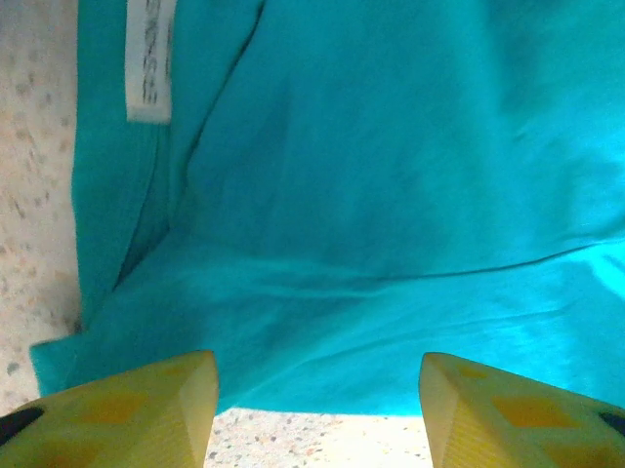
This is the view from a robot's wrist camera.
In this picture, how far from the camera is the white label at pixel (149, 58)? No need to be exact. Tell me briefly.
0.11 meters.
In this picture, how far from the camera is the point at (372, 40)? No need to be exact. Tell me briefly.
0.11 meters.
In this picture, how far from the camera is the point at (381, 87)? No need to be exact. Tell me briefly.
0.12 meters.
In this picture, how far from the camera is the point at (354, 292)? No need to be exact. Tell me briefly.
0.13 meters.
